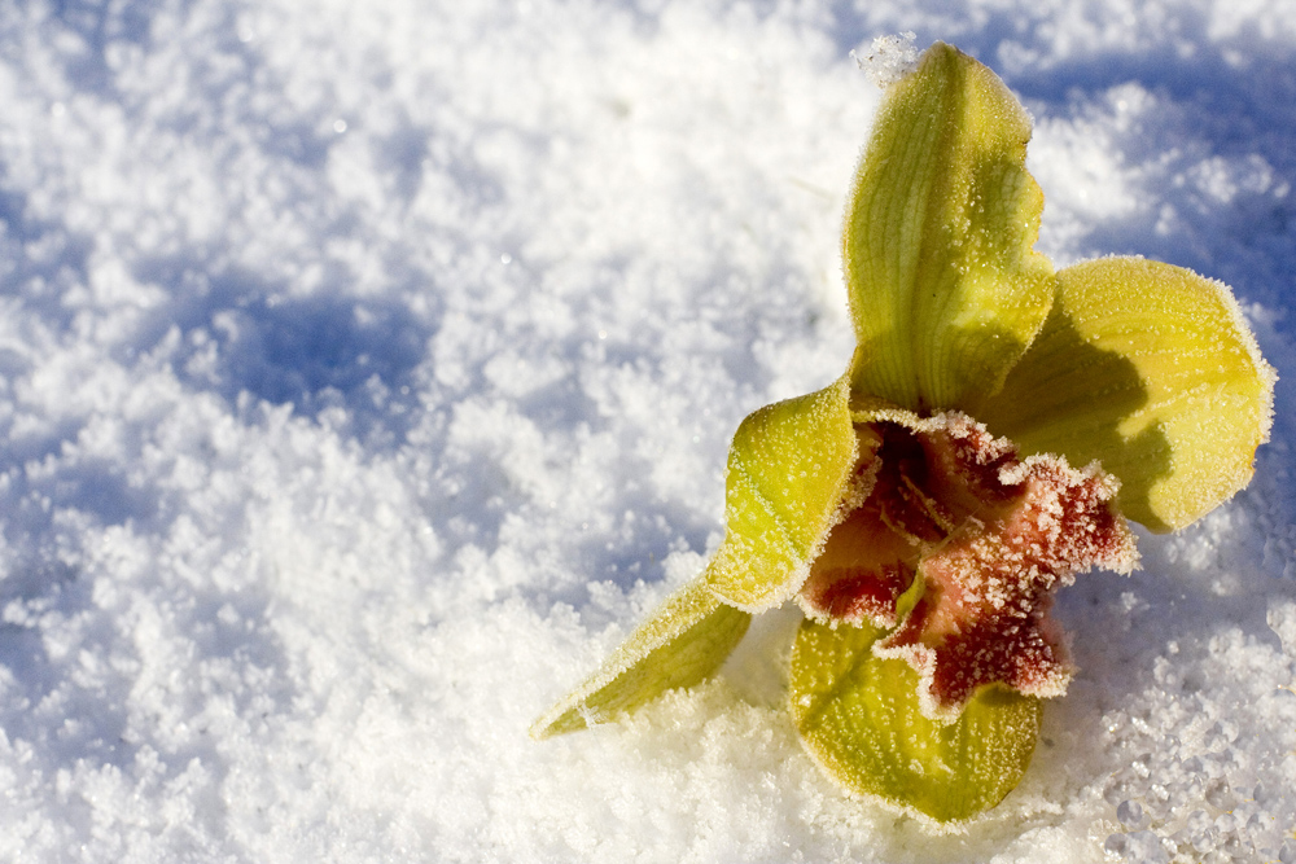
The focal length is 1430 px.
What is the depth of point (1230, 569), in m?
0.20
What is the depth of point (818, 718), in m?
0.18
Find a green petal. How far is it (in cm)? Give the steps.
Location: (945, 240)
Endpoints: (935, 408), (955, 51)
Apparent size = √((955 − 935)² + (408 − 51)²) = 358 px
Actual size ≈ 4.2 cm
Distance = focal length × actual size ÷ apparent size = 1430 × 4.2 ÷ 358 = 16.8 cm
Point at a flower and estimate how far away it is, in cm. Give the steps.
Location: (954, 464)
Endpoints: (811, 749), (1025, 114)
Apparent size = √((1025 − 811)² + (749 − 114)²) = 670 px
Actual size ≈ 8.1 cm
Distance = focal length × actual size ÷ apparent size = 1430 × 8.1 ÷ 670 = 17.3 cm
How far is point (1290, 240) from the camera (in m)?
0.23
